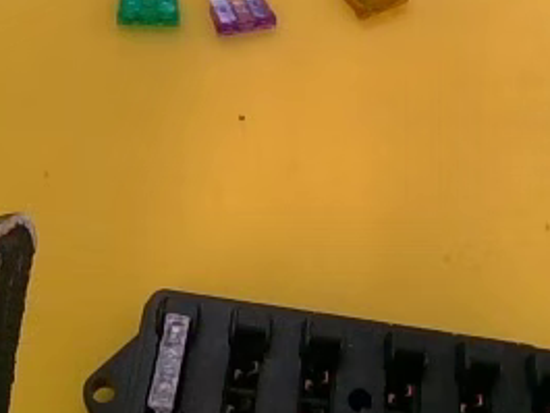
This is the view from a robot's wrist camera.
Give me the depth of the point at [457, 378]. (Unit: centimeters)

roughly 18 cm

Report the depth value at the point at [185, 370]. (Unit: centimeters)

roughly 18 cm

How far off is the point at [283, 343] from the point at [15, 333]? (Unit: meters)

roughly 0.09 m

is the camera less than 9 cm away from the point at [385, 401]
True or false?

false

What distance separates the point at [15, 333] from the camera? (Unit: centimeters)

roughly 10 cm

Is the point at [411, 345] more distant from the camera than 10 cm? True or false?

true

